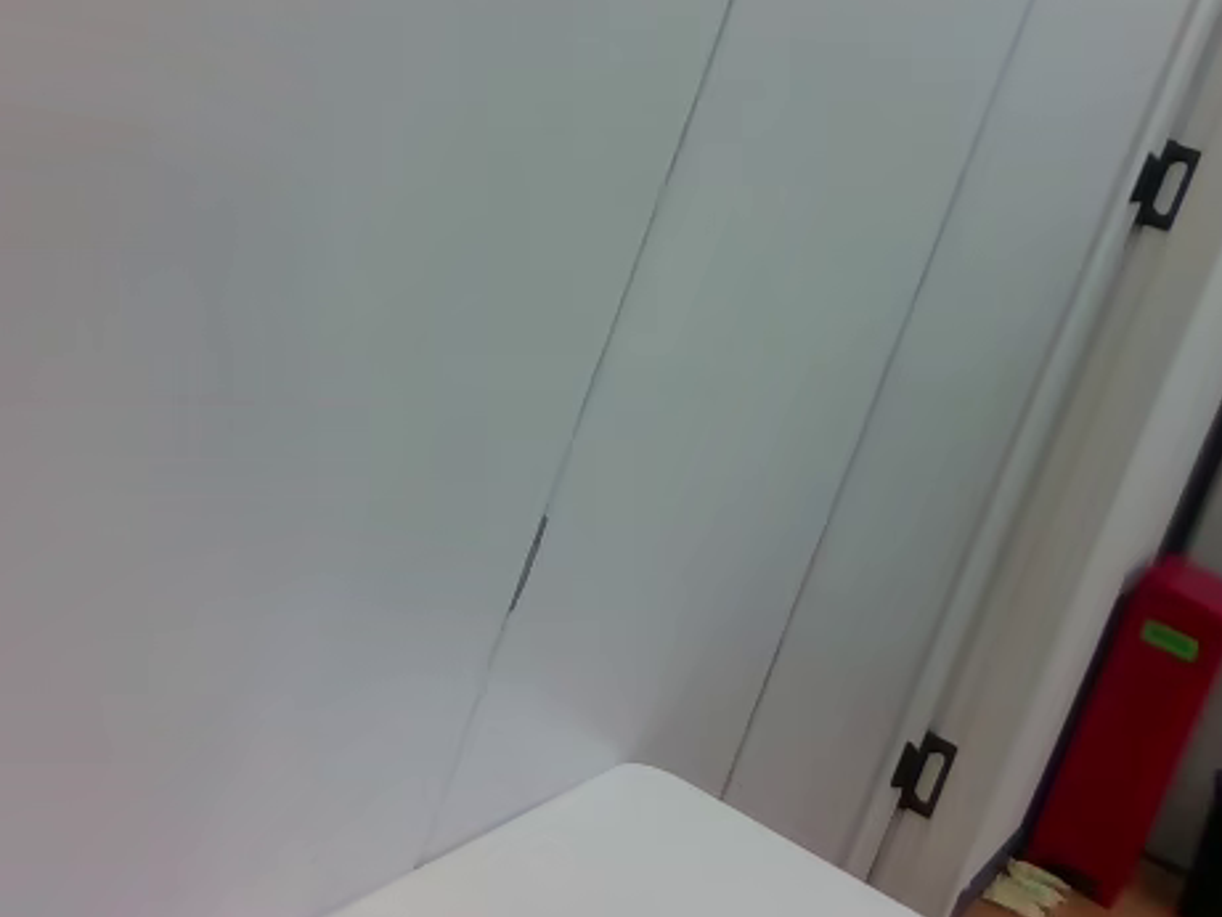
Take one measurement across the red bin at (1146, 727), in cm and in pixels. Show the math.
Physical size ~ 62.2 cm
Edges: (1063, 875), (1207, 571)
Size in the image = sqrt((1207 - 1063)**2 + (875 - 571)**2) = 336 px
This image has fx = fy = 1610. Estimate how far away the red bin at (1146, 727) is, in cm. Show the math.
Depth = focal length * physical size / size in the image = 1610 * 62.2 / 336 = 298.0 cm
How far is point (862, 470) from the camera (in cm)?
109.0
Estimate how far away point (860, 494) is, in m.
1.106
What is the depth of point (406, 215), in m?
0.503
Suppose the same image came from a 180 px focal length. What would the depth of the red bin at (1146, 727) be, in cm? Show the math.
Depth = focal length * physical size / size in the image = 180 * 62.2 / 336 = 33.3 cm
